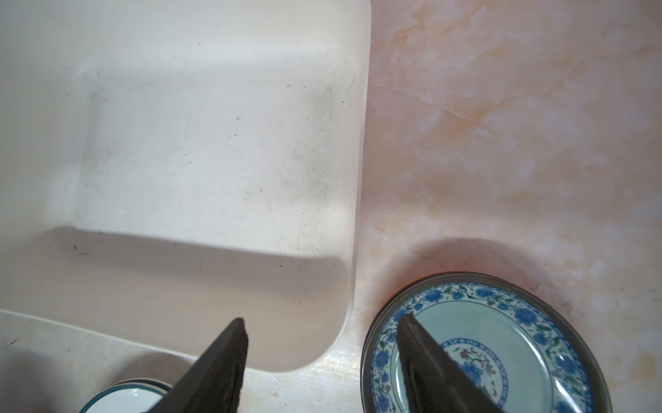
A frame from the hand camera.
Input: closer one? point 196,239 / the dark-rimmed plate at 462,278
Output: It looks like the dark-rimmed plate at 462,278 is nearer.
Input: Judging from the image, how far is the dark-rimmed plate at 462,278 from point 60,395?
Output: Estimated: 429 millimeters.
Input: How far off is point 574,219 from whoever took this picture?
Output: Its depth is about 179 millimeters.
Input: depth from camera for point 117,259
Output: It's 252 millimeters away.
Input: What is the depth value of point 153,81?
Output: The camera is 260 millimeters from point 153,81.
